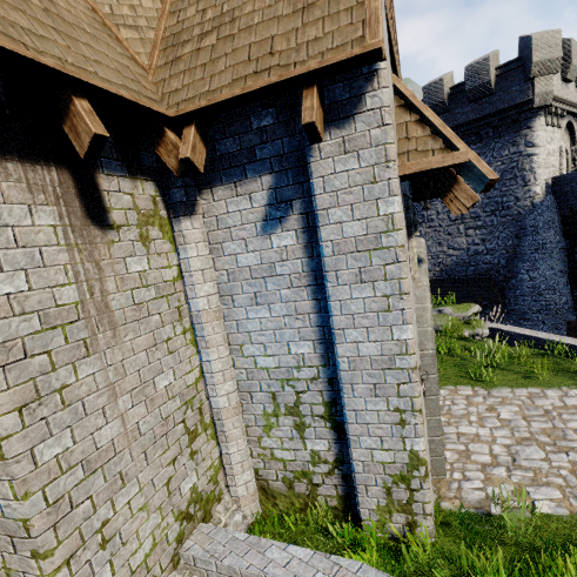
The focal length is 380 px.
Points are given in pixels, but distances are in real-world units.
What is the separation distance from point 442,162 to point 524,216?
20.6 metres

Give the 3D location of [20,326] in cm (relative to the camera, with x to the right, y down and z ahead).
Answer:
(-229, 33, 320)

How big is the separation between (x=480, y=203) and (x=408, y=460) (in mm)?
21971

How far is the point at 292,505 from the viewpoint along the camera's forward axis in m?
5.69

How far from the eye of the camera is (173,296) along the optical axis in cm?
516

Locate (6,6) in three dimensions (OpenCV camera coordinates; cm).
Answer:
(-243, -241, 344)

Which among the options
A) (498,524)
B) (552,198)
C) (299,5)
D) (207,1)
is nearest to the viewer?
(299,5)

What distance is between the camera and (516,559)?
411 cm

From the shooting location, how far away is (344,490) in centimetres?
534

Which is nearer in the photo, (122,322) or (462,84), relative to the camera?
(122,322)

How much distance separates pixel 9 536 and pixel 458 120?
1021 inches

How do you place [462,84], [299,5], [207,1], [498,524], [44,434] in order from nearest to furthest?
[44,434] → [299,5] → [498,524] → [207,1] → [462,84]

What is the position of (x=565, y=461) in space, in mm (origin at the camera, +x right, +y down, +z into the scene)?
(4593, 2877, 6028)

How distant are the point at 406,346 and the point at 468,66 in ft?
74.1

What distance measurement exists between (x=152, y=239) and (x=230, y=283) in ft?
3.94

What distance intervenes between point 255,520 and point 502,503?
3622mm

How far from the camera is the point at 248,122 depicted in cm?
496

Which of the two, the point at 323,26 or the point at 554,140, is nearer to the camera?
the point at 323,26

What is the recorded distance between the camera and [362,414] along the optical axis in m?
4.84

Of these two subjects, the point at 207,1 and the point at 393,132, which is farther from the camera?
the point at 207,1

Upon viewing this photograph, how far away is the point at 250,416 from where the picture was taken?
223 inches

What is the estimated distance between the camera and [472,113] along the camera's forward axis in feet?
72.3

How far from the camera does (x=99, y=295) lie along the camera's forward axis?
4010 mm
